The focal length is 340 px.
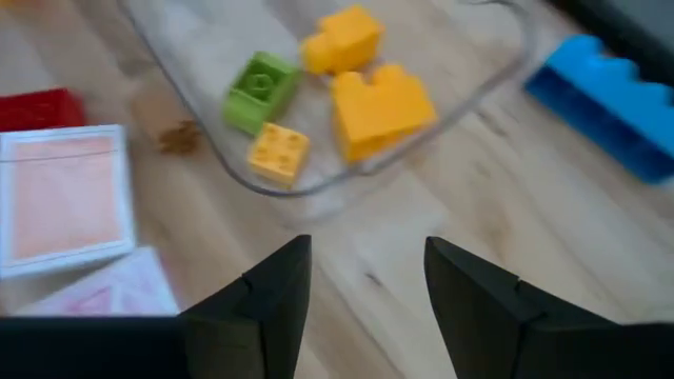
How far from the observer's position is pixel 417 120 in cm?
23.2

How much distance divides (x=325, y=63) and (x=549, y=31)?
0.218 metres

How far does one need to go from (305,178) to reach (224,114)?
0.240ft

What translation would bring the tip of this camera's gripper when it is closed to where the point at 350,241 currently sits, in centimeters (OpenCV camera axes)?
(-0.2, 1.7, 12.7)

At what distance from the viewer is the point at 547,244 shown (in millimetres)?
245

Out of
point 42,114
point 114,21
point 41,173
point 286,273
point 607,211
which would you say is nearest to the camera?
point 286,273

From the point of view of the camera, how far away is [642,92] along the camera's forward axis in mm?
259

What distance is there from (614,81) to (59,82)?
16.73 inches

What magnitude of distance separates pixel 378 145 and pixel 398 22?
0.135 metres

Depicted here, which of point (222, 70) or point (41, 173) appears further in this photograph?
point (222, 70)

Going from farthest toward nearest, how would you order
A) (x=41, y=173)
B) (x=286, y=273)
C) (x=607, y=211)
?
(x=607, y=211), (x=41, y=173), (x=286, y=273)

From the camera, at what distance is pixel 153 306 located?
196mm

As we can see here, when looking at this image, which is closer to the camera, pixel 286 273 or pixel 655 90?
pixel 286 273

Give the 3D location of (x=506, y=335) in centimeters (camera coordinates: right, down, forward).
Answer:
(3.2, 2.7, 6.4)

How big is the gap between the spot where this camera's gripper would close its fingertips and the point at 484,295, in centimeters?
4.4

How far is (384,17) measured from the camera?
1.001 feet

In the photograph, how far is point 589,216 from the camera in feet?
0.838

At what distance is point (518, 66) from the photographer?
0.976 ft

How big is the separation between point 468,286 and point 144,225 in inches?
8.67

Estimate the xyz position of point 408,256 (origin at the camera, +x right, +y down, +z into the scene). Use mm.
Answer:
(48, 45, 236)

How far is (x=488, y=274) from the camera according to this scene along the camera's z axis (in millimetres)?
77

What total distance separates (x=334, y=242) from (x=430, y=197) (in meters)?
0.078

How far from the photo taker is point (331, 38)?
25.0 centimetres

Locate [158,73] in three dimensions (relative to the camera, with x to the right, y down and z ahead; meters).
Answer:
(-0.141, -0.092, 0.269)

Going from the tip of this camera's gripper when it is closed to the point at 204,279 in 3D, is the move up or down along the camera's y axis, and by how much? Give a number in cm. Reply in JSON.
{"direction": "down", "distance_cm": 3.9}

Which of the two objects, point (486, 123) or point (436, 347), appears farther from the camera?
point (486, 123)

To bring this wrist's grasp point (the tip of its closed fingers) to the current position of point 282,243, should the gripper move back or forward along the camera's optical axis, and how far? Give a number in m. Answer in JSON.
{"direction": "forward", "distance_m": 0.123}
